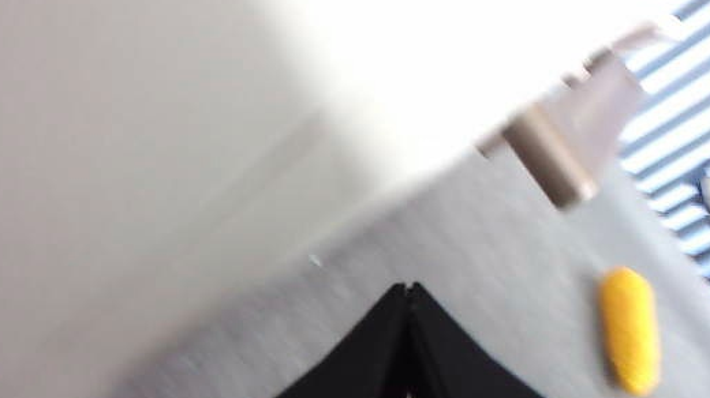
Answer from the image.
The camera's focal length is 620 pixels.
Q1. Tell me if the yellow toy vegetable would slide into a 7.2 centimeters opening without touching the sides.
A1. Yes.

